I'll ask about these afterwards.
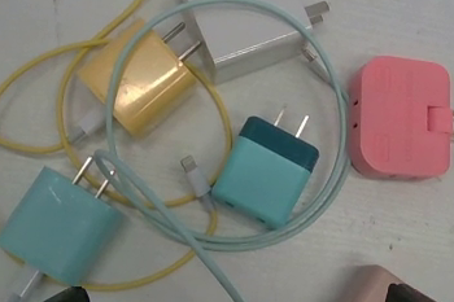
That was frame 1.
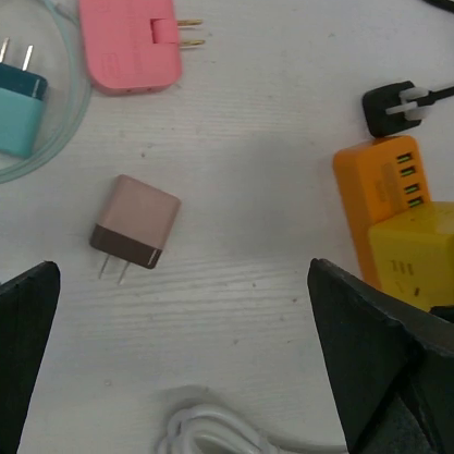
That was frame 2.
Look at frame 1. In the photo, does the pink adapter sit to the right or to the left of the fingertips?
right

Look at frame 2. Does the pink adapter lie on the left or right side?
left

